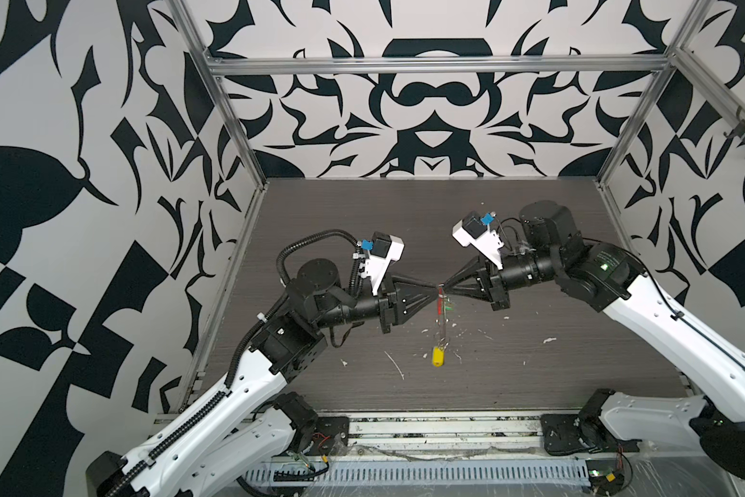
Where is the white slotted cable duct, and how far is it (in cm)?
(532, 471), 71.7 cm
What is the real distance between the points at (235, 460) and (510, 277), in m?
0.489
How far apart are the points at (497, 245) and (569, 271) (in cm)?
10.8
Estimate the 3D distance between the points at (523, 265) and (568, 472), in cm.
48.1
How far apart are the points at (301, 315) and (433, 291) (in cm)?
20.7
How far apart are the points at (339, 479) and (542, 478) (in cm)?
39.6
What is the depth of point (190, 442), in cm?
42.4
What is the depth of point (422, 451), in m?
0.743
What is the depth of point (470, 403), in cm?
79.9
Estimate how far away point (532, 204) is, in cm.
53.4
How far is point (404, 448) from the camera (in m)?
0.742
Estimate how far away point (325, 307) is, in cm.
52.0
